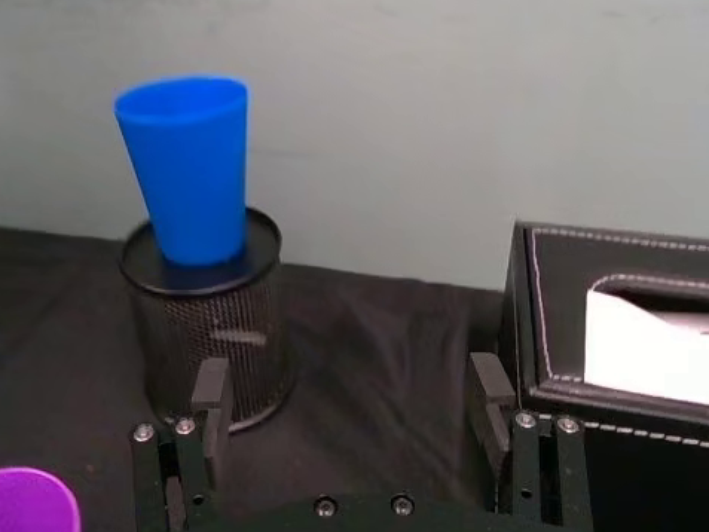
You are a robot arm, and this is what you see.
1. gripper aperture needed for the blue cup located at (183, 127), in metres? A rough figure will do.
About 0.05 m
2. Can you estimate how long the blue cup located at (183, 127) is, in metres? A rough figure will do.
About 0.10 m
